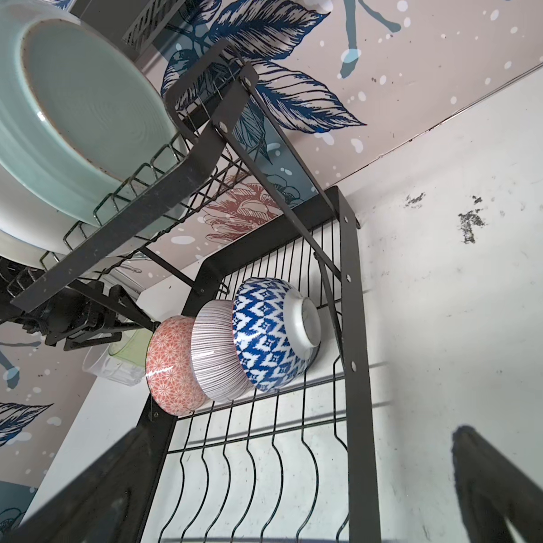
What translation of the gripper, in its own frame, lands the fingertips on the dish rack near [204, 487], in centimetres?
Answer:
10.2 centimeters left, then 25.8 centimeters down, then 13.2 centimeters forward
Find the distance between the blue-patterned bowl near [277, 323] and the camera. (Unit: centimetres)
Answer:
28.5 centimeters
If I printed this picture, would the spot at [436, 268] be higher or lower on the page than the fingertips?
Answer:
higher
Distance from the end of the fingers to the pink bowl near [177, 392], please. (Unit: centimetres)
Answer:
29.8 centimeters
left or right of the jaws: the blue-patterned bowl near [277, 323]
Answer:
left
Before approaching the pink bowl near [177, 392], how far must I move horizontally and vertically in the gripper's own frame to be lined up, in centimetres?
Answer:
13.7 centimeters left, then 18.7 centimeters down
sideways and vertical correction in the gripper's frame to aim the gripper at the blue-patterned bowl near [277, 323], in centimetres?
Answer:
2.0 centimeters left, then 8.5 centimeters down
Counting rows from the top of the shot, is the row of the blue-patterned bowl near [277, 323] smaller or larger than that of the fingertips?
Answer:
smaller
